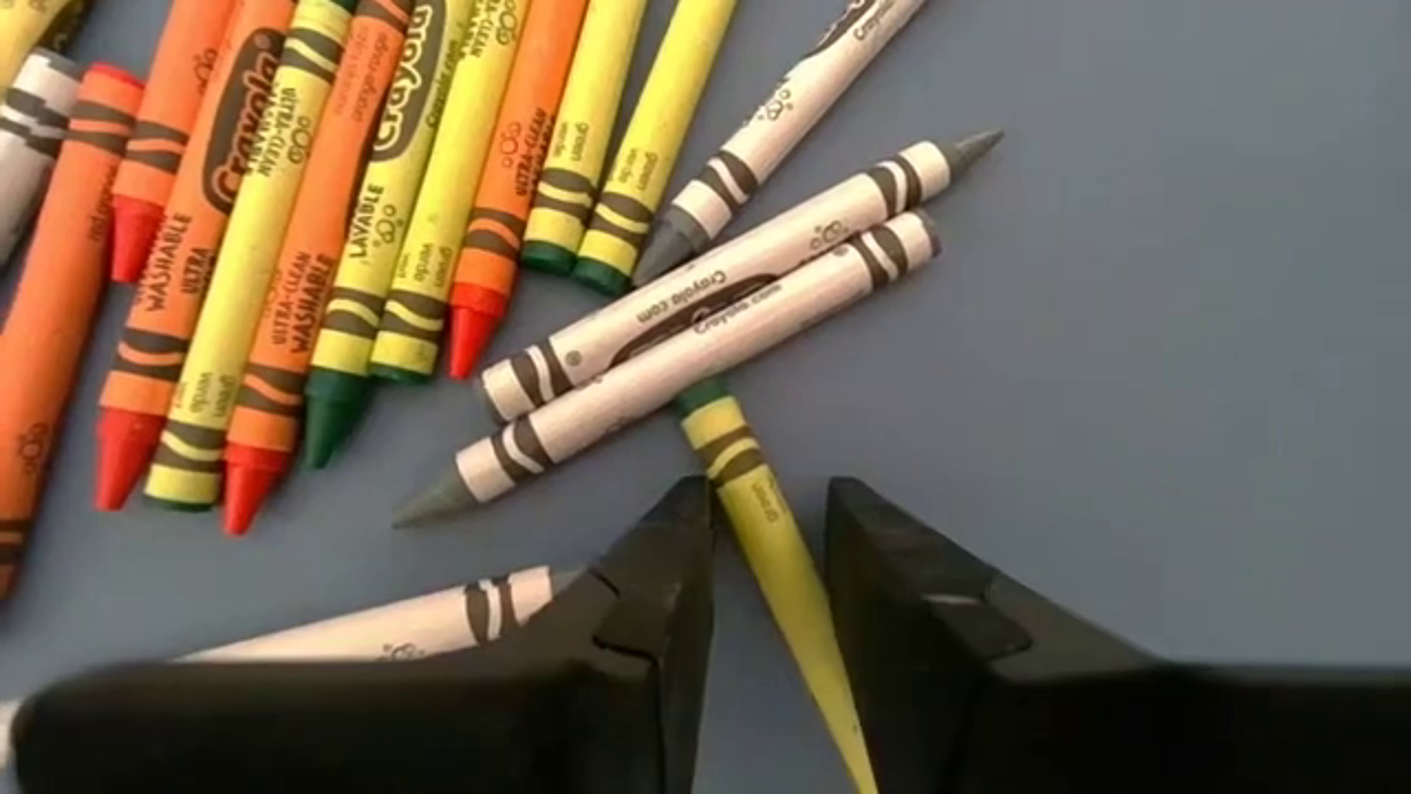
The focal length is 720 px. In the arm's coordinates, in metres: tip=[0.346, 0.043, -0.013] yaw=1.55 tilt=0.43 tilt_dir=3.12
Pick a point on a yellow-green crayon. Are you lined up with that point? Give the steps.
Yellow-green crayon: pixel (748, 490)
Where the gripper would land: (776, 516)
Gap right in the image: about -0.005 m
Gap up in the image: about 0.004 m
Image right, in the arm's axes = (cos(yaw), sin(yaw)) = (cos(1.55), sin(1.55)) = (0.021, 1.000)
Image up, in the arm's axes = (-sin(yaw), cos(yaw)) = (-1.000, 0.021)
Move = gap right * image right + gap up * image up = -0.005 * (0.021, 1.000) + 0.004 * (-1.000, 0.021) = (-0.004, -0.005) m
New position = tip + move = (0.346, 0.043) + (-0.004, -0.005) = (0.342, 0.038) m
Distance to move = sqrt((-0.004)^2 + (-0.005)^2) = 0.006 m
Lined up (within 0.02 m)? 0.006 < 0.02, so yes
